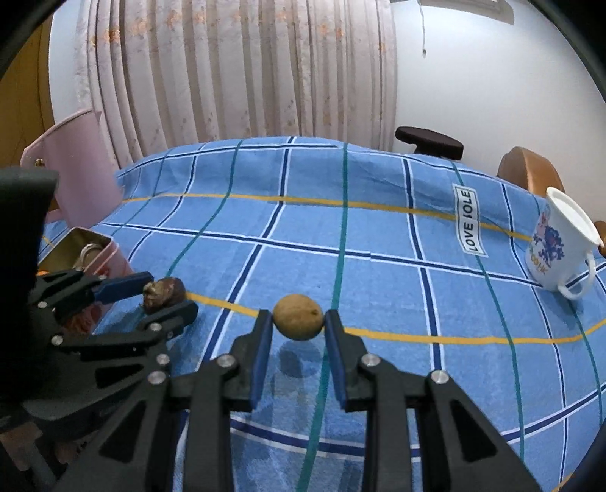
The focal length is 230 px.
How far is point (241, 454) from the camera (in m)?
0.091
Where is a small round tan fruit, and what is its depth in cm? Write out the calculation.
Position in the image: (299, 317)
Edges: (298, 294), (298, 340)
Size in pixels = 340 - 294 = 46 px
True size ~ 2.4 cm
Depth = focal length * true size / size in pixels = 230 * 2.4 / 46 = 12.0 cm
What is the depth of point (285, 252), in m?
0.211
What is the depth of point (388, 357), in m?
0.130
